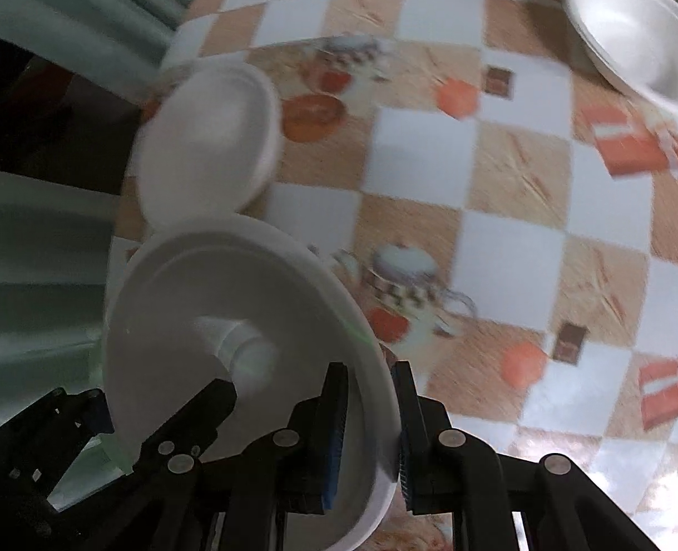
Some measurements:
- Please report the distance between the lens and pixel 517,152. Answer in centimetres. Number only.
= 18.1
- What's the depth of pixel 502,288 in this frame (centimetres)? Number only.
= 18.4
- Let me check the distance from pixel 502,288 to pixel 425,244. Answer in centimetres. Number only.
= 5.3
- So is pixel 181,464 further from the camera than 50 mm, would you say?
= yes
